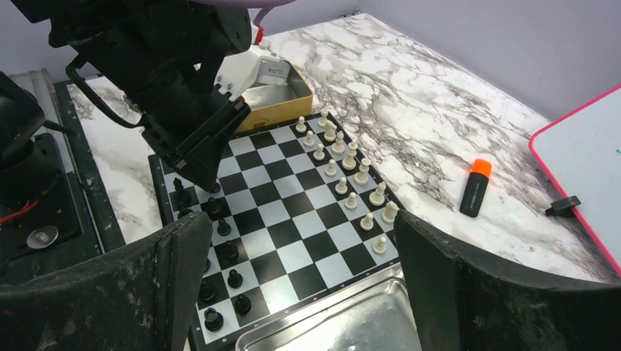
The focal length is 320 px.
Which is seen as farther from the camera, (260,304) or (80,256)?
(80,256)

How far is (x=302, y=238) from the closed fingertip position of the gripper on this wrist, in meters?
0.227

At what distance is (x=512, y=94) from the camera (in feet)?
2.101

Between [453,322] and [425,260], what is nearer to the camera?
[453,322]

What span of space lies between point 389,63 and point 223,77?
0.462 metres

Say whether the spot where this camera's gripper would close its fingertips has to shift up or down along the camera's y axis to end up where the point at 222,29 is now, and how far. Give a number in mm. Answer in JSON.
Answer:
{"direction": "up", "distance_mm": 120}

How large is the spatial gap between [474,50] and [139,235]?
71.0 centimetres

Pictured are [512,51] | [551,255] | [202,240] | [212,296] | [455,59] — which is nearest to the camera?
[202,240]

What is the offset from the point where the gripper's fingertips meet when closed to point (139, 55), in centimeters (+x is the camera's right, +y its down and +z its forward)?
(-12.2, -10.9, 8.3)

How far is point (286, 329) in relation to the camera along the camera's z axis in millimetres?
311

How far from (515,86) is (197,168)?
2.064ft

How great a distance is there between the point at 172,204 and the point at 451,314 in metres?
0.364

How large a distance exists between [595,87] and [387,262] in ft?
1.618

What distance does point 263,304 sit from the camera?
31.9 cm

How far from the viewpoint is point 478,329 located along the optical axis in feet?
0.242

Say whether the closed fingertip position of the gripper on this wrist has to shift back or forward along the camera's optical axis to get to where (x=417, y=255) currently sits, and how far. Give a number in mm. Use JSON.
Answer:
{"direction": "back", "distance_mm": 33}

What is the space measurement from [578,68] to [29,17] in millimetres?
722

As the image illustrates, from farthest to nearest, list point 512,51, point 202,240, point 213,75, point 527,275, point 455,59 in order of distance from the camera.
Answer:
point 455,59 → point 512,51 → point 213,75 → point 202,240 → point 527,275

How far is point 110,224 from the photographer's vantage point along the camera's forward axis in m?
0.384

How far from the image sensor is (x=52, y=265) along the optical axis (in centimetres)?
34.2

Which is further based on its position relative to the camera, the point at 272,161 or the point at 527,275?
the point at 272,161

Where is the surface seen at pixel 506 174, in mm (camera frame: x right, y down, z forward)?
(300, -5, 487)

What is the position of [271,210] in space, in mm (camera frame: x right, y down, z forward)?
(-50, 41, 391)

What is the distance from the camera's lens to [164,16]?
20.8 cm

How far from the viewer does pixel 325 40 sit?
28.33 inches

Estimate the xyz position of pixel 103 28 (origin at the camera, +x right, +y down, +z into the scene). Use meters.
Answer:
(-0.140, -0.100, 0.211)

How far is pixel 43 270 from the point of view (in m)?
0.337
